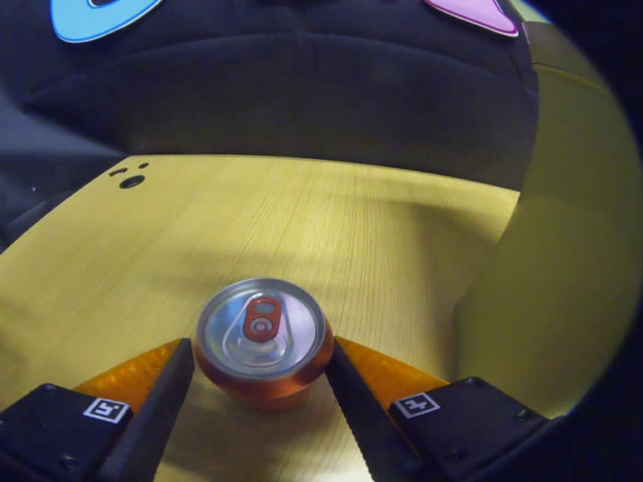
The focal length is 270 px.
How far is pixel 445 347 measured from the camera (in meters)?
0.21

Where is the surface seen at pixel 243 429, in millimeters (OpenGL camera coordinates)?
(-46, -162, -146)

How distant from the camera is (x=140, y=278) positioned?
0.24m

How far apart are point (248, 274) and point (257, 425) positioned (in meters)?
0.17

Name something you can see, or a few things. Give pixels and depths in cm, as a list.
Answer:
- orange pop can (261, 336): 10.3 cm

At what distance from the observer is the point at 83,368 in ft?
0.48

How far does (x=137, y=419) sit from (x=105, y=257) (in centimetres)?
30.1

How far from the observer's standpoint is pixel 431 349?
0.700 ft

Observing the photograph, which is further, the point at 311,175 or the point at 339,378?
the point at 311,175

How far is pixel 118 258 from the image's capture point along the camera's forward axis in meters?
0.26

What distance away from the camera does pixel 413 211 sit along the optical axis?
14.55 inches

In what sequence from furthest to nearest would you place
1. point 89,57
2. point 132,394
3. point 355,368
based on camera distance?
point 89,57 → point 355,368 → point 132,394

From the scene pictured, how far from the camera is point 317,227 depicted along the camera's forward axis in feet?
1.08

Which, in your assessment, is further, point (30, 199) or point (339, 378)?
point (30, 199)

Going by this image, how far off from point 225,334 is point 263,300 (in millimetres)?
25

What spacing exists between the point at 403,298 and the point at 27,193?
0.89 m

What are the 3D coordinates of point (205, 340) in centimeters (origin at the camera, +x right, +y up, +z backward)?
(-4.7, -5.0, -9.9)

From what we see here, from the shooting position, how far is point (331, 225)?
1.099ft
